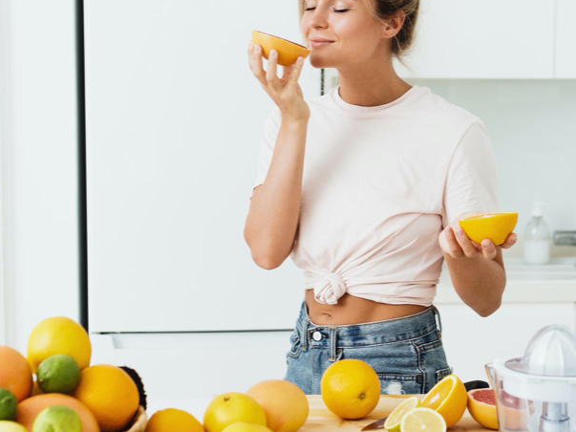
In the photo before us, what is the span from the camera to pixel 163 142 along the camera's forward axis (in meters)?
2.30

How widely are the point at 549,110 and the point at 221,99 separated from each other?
50.3 inches

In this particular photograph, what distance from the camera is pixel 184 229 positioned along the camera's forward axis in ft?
7.62

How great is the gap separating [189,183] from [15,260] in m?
0.51

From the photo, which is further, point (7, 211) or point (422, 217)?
point (7, 211)

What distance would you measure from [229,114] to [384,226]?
924 millimetres

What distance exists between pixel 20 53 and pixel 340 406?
60.7 inches

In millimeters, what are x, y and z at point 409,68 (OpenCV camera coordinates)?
(231, -282, 1690)

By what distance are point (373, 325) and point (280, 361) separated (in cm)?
92

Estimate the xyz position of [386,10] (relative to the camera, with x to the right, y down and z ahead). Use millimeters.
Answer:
(172, -360, 1547)

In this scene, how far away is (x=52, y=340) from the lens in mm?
967

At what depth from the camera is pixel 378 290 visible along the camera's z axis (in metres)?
1.49

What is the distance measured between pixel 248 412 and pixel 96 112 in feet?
4.67

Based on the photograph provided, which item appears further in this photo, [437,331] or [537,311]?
[537,311]

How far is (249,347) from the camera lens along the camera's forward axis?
2350 mm

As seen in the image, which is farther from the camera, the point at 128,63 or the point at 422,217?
the point at 128,63

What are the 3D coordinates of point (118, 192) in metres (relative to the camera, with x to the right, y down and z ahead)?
(-0.44, -0.06, 2.30)

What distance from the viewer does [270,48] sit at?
1.39 meters

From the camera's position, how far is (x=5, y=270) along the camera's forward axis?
233 cm

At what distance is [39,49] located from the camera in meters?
2.30

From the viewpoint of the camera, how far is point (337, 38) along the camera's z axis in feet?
4.99
